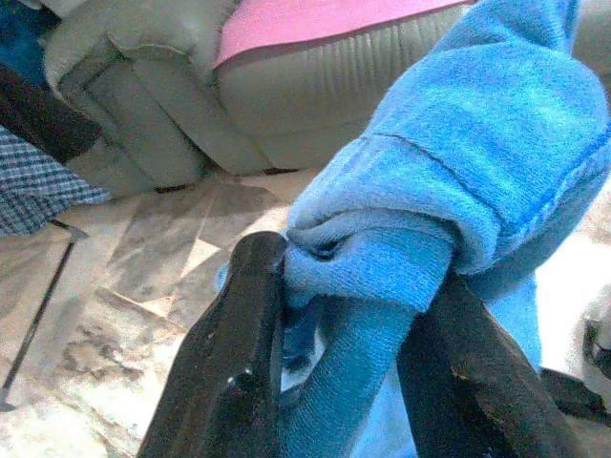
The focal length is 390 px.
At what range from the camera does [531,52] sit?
0.075m

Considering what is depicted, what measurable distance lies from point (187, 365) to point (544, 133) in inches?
2.91

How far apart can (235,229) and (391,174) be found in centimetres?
105.7

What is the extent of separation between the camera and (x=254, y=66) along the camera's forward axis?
83.4 centimetres

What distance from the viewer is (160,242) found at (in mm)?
1151

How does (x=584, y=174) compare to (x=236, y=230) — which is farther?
(x=236, y=230)

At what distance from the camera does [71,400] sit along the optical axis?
3.168 feet

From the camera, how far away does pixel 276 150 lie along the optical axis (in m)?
1.042

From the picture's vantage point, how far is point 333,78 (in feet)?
2.714

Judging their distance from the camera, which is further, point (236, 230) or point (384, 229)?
point (236, 230)

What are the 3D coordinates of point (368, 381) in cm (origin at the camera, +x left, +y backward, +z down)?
(-1.1, -6.8, 2.7)

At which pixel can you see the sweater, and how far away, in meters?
[420,239], 0.066 meters

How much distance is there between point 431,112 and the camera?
0.240 ft

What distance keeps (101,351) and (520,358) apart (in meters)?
1.155

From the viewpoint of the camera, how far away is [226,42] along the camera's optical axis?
2.811 feet

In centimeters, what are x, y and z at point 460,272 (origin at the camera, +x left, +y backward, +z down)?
(-2.9, -7.3, 0.8)

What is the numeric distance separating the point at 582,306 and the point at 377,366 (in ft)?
2.993
